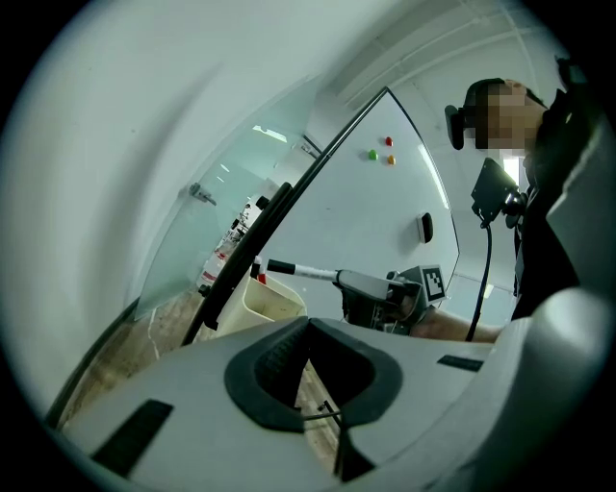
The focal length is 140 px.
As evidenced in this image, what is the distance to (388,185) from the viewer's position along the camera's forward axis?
0.374m

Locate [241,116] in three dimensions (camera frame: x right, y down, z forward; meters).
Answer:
(-0.385, -0.739, 0.631)

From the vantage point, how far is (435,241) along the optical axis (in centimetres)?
56.0

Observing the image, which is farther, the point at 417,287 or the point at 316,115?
the point at 316,115

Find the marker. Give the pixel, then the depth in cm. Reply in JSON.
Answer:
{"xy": [300, 272], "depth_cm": 20.0}

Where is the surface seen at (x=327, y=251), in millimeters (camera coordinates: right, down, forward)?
(44, 15, 324)

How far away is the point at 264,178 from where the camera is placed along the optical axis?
1492 millimetres

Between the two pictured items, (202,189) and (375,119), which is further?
(202,189)

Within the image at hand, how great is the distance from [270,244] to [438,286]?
30.4 centimetres

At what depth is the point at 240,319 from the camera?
6.64 inches

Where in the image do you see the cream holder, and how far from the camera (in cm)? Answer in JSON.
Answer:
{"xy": [273, 306], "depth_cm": 23.6}

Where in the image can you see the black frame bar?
(251, 258)

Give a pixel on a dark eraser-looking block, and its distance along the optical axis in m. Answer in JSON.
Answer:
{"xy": [427, 229], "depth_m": 0.446}

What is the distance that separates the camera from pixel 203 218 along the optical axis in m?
0.933

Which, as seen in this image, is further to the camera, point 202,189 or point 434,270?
point 202,189

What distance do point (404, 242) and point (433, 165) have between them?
1.408 feet

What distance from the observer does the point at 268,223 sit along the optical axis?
0.839 feet

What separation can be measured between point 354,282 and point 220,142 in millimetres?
953

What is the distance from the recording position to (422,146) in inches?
17.25

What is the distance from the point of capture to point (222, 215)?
118.4cm

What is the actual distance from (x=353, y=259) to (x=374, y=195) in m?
0.182
